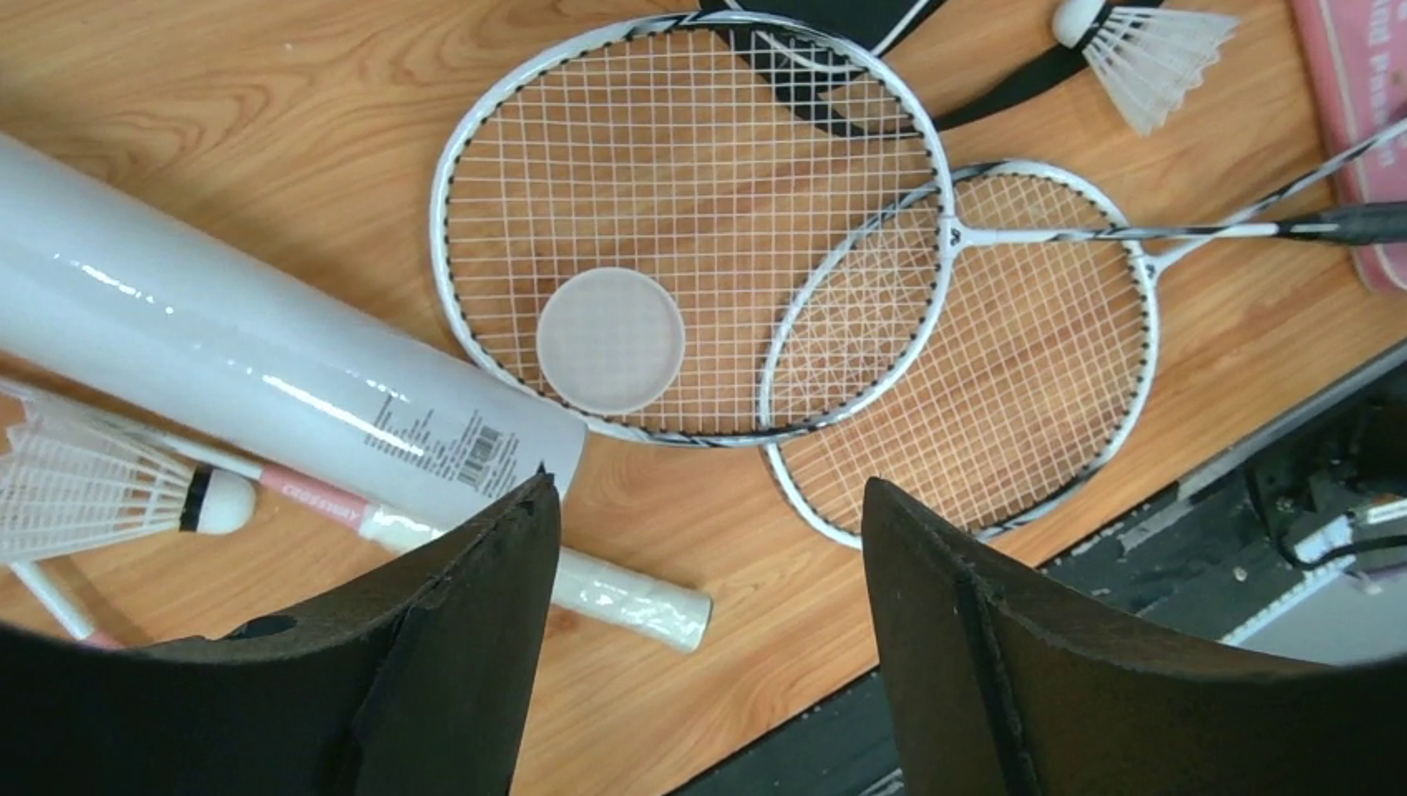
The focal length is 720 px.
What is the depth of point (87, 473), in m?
0.253
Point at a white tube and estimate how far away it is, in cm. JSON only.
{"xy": [143, 310], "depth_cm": 23.3}
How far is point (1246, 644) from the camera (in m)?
0.483
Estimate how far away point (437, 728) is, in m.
0.084
